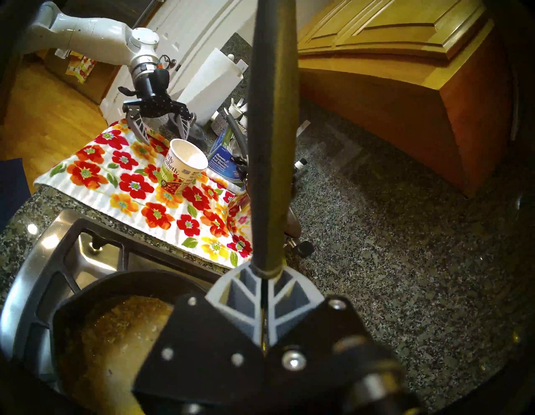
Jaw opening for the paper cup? approximately 7.4 centimeters
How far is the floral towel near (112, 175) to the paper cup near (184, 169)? approximately 13.5 centimeters
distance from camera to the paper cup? approximately 40.3 centimeters
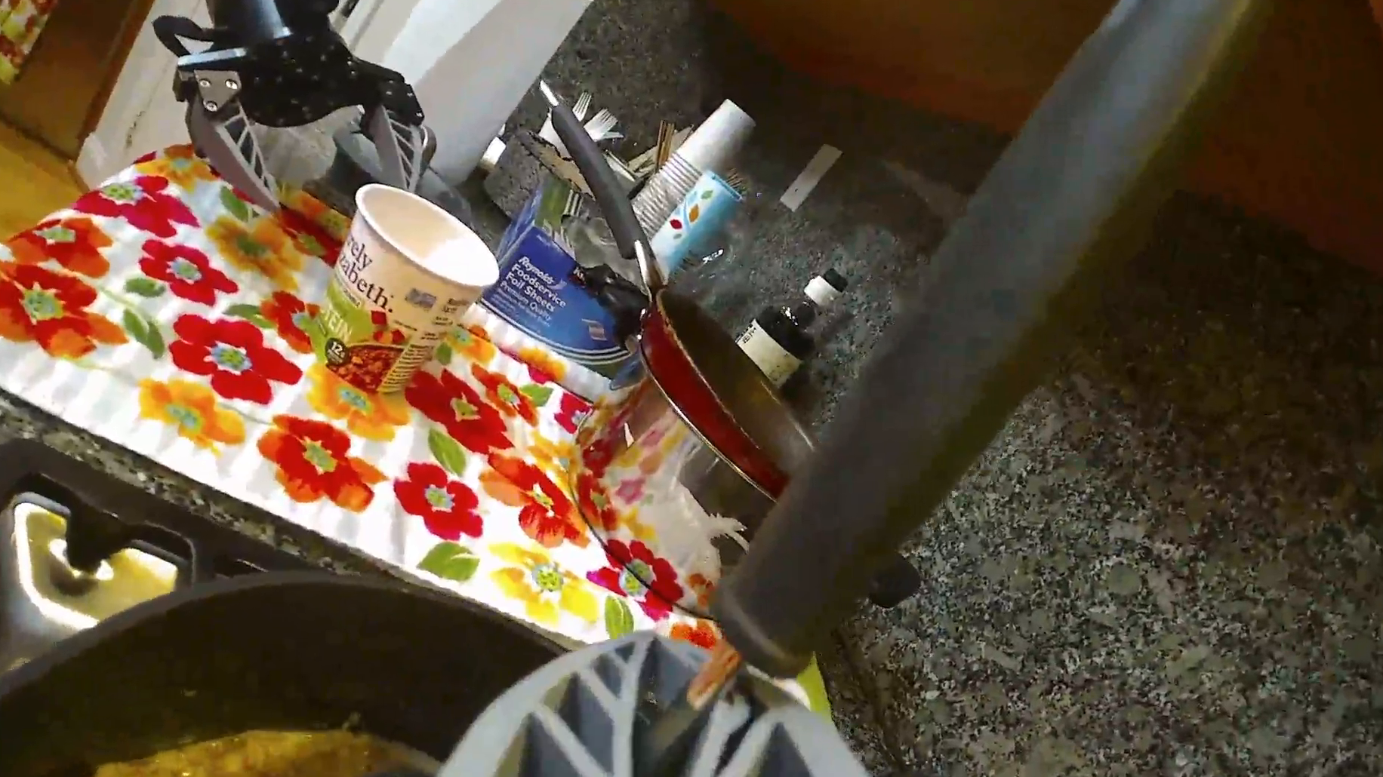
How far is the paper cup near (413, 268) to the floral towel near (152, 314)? approximately 13.2 centimeters
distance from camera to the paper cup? approximately 37.9 centimeters
